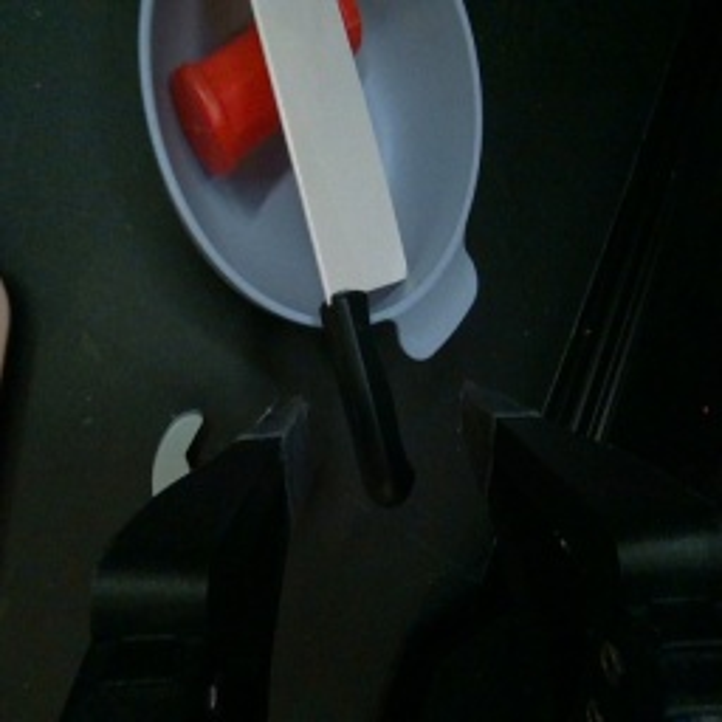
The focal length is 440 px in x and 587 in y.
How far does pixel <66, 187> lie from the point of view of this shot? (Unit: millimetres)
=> Approximately 175 mm
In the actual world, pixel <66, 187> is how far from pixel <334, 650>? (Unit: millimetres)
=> Approximately 194 mm
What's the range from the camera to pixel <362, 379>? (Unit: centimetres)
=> Approximately 15.6 cm
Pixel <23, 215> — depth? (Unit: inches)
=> Approximately 6.7 in
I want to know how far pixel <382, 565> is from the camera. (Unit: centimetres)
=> Approximately 22.4 cm
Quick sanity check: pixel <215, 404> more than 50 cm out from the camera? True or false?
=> False
